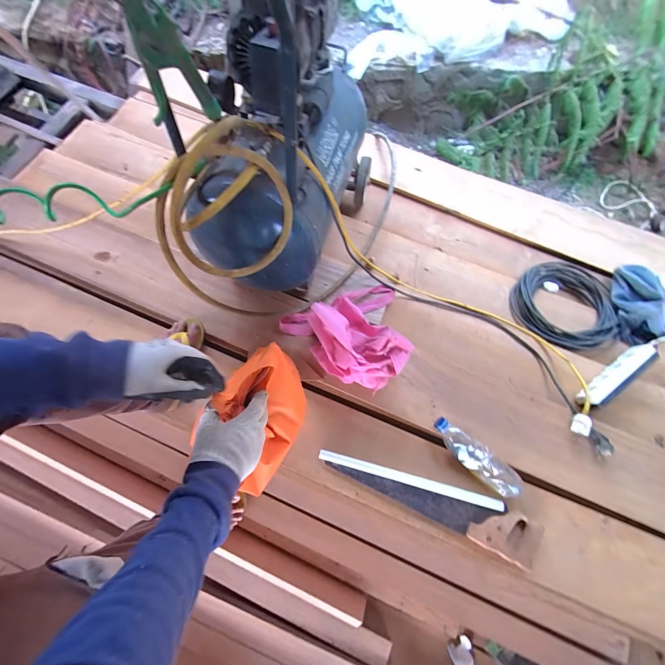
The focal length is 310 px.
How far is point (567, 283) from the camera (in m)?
0.919
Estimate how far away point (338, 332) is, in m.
0.700
